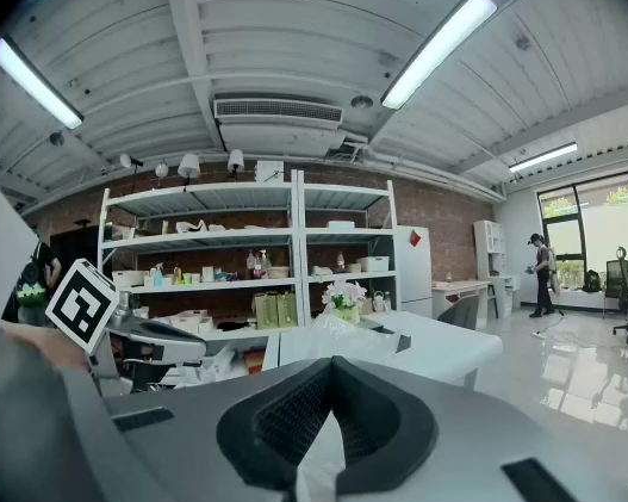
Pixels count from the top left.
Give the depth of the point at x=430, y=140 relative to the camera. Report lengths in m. 2.188
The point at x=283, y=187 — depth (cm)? 158.2
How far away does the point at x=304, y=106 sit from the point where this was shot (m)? 1.576
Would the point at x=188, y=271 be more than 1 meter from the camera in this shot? yep
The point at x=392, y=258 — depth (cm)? 176.4
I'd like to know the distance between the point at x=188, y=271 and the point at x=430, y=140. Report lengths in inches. 145.3
